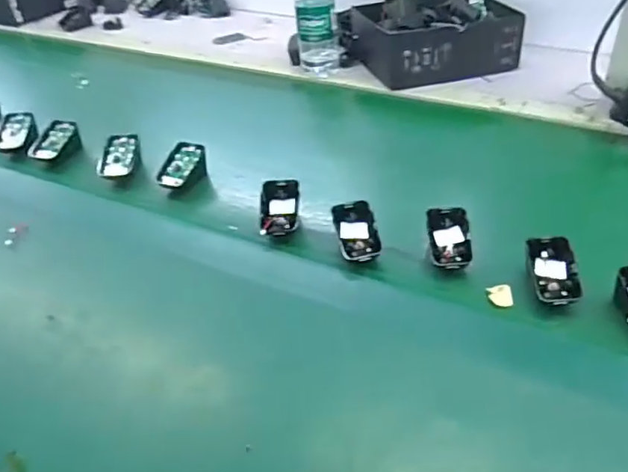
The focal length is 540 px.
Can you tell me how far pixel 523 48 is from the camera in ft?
2.87

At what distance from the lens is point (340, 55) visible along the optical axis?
94.0 centimetres

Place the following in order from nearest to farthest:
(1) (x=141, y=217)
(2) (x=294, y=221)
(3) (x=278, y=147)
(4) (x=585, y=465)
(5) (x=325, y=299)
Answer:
(4) (x=585, y=465), (5) (x=325, y=299), (2) (x=294, y=221), (1) (x=141, y=217), (3) (x=278, y=147)

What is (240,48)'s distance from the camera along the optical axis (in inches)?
41.49

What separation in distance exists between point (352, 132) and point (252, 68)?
21.9 centimetres

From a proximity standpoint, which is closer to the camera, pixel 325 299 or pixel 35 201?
pixel 325 299

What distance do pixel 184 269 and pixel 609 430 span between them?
0.43 m

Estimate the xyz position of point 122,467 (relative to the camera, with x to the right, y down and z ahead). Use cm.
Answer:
(-14.5, 17.6, 42.5)

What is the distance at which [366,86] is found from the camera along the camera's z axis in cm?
89.3

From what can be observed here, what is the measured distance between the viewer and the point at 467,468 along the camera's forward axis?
39.8 centimetres

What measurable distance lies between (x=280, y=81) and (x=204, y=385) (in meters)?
0.68

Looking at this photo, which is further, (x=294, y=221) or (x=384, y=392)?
(x=294, y=221)

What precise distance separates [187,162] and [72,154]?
21.4 cm

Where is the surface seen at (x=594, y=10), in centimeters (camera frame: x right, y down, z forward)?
(39.7, -31.9, 73.3)

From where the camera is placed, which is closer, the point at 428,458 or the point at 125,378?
the point at 428,458

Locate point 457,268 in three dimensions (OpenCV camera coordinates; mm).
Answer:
(146, 33, 541)

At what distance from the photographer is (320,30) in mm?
883

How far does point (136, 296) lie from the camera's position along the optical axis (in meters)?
0.58

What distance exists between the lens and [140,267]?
23.96 inches

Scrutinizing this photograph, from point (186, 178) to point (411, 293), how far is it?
0.34 metres

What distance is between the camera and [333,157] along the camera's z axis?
1059mm

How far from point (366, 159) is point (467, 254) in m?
0.54

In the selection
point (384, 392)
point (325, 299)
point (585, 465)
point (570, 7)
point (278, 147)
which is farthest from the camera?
point (278, 147)
